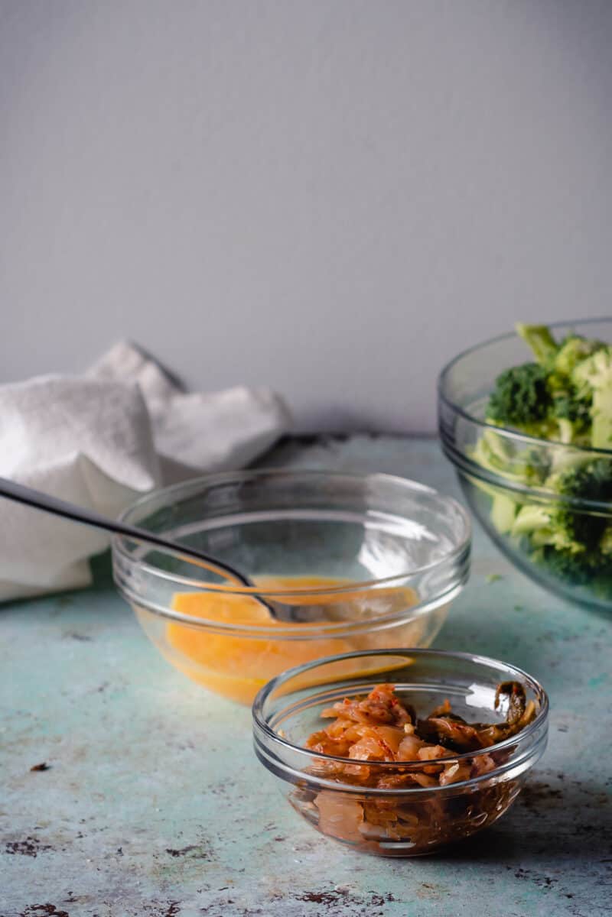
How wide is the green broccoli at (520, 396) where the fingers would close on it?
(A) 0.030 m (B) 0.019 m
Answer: (A) 0.030 m
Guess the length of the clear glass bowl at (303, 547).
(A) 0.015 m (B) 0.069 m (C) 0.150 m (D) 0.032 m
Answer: (C) 0.150 m
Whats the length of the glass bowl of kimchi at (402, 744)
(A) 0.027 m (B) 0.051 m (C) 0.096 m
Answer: (C) 0.096 m
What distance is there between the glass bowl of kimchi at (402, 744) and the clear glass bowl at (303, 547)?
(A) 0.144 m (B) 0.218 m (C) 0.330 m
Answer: (B) 0.218 m
